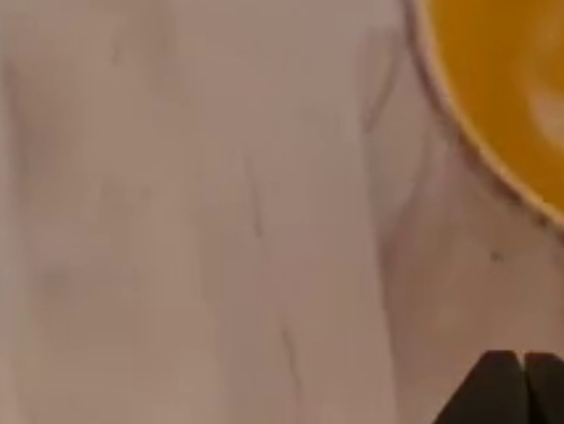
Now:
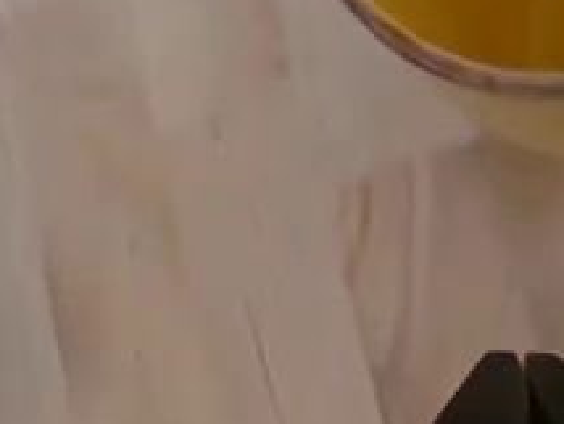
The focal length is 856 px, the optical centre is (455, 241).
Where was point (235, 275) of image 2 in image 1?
[235, 108]
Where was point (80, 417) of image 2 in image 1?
[31, 236]
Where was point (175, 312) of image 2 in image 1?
[159, 137]
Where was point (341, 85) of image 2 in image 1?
out of view
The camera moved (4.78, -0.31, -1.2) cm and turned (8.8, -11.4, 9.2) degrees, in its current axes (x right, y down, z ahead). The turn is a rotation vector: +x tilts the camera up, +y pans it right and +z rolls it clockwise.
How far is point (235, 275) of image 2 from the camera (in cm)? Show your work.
Match in image 1: (235, 108)
Lens distortion: small
Corrected for the turn = (235, 108) rotated by (-8.8, 11.4, -9.2) degrees = (404, 264)
Parallax in x = 404 − 235 = 169 px
Pixels from centre = 404 − 455 = -51 px
Depth = (focal length × move right − pixels from centre × move ahead) ÷ parallax = (856 × 4.78 − (-51) × (-1.2)) ÷ 169 = (4091.68 − 61.2) ÷ 169 = 4030.48 ÷ 169 = 23.8 cm
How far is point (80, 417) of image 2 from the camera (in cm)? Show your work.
Match in image 1: (31, 236)
Lens distortion: small
Corrected for the turn = (31, 236) rotated by (-8.8, 11.4, -9.2) degrees = (236, 415)
Parallax in x = 236 − 80 = 156 px
Pixels from centre = 236 − 455 = -219 px
Depth = (focal length × move right − pixels from centre × move ahead) ÷ parallax = (856 × 4.78 − (-219) × (-1.2)) ÷ 156 = (4091.68 − 262.8) ÷ 156 = 3828.88 ÷ 156 = 24.5 cm
